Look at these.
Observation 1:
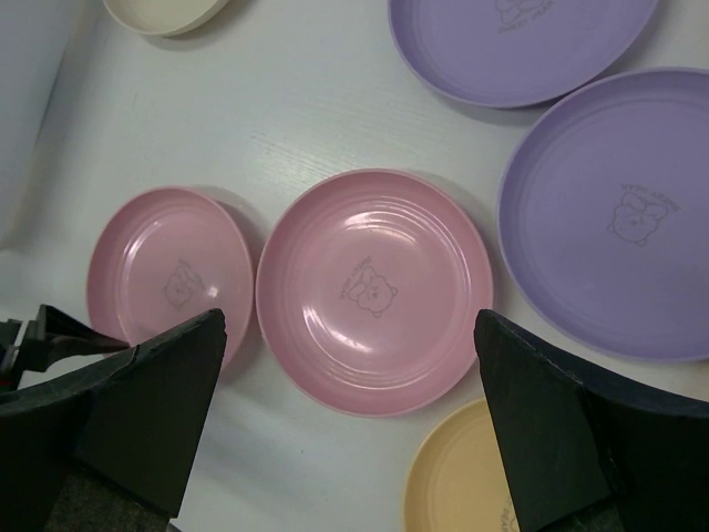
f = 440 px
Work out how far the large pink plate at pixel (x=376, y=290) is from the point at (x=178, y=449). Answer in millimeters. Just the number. 264
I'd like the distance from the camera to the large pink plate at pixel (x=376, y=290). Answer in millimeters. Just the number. 370
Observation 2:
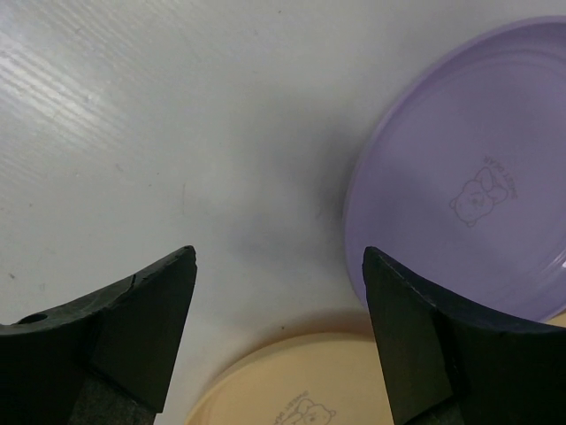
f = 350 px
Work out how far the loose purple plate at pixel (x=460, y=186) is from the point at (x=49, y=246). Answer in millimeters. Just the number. 240
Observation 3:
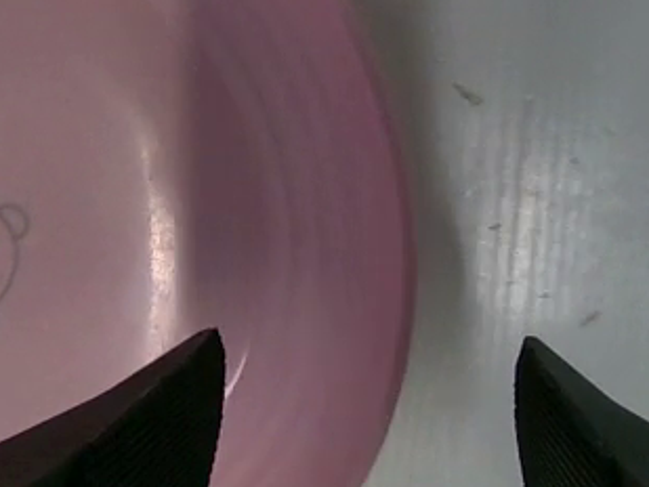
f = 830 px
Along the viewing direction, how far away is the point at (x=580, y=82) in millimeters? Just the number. 167
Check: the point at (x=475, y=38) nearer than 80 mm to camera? no
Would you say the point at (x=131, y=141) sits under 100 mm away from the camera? no
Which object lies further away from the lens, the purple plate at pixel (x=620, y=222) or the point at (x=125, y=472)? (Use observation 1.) purple plate at pixel (x=620, y=222)
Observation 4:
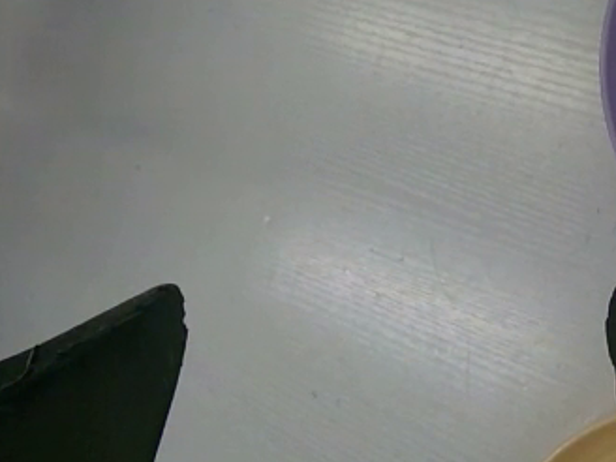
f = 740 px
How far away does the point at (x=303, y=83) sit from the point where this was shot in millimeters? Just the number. 399
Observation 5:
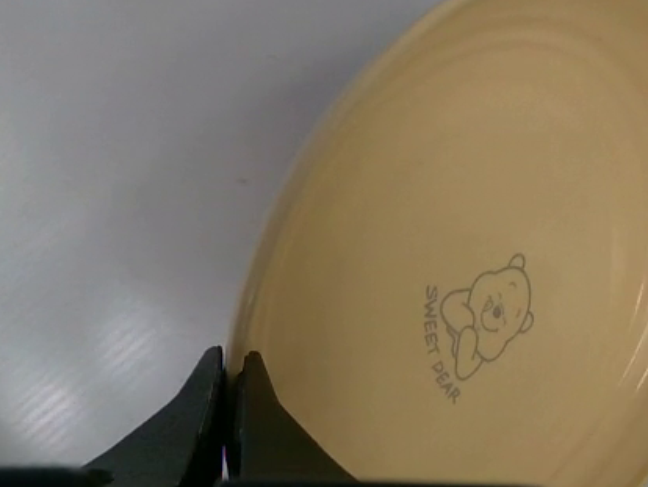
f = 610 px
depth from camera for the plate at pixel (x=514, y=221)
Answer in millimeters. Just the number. 193
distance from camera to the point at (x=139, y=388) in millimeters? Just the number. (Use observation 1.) 94
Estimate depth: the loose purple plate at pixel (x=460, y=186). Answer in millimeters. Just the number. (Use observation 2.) 213
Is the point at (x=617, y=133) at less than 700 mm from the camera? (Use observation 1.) yes
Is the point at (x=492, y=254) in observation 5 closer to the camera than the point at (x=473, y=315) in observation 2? no
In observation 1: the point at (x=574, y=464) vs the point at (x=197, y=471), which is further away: point at (x=197, y=471)
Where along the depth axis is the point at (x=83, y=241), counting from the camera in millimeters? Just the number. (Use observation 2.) 189
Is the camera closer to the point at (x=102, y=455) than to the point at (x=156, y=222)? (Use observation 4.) yes
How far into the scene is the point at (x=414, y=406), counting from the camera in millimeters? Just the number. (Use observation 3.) 189
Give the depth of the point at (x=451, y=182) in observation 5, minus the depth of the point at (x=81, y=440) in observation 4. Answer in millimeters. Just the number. 65
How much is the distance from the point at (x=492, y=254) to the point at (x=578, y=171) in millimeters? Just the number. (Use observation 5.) 39
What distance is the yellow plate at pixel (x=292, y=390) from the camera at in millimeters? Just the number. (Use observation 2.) 257
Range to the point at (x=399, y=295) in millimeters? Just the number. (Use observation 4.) 371
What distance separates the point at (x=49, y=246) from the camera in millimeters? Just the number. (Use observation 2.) 187
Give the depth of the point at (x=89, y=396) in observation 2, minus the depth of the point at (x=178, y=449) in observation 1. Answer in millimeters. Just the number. -41
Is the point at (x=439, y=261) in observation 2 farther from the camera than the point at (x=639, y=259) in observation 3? yes
